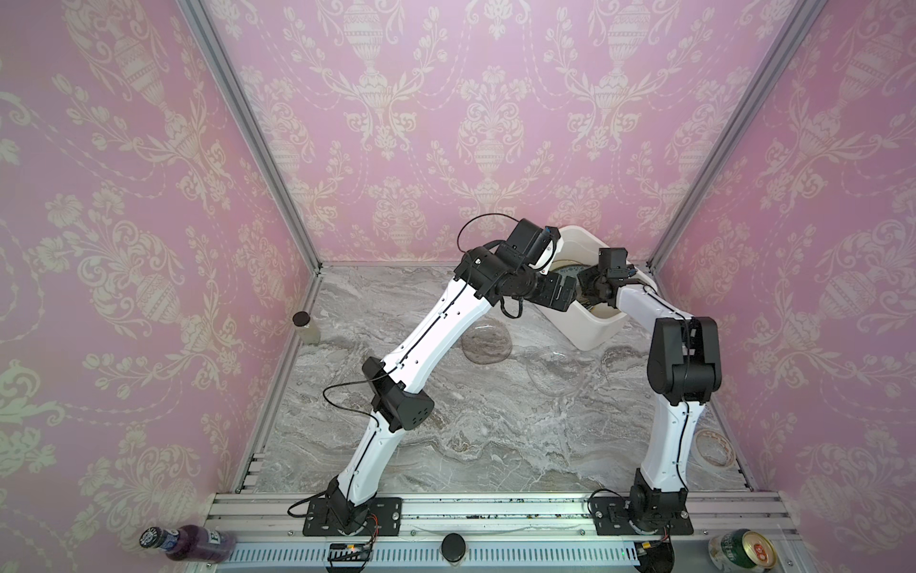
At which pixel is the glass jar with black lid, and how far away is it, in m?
(310, 333), 0.980 m
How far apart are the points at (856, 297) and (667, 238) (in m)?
0.565
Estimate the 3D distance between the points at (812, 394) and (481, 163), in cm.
90.0
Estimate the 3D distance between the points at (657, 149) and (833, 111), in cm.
33.9
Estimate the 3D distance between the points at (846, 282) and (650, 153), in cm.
51.7
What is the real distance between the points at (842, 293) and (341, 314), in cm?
117.9
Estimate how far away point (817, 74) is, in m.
0.706
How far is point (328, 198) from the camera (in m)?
1.069
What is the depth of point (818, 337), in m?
0.702
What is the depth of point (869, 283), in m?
0.612
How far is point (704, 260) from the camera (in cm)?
103.2
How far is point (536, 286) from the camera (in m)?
0.641
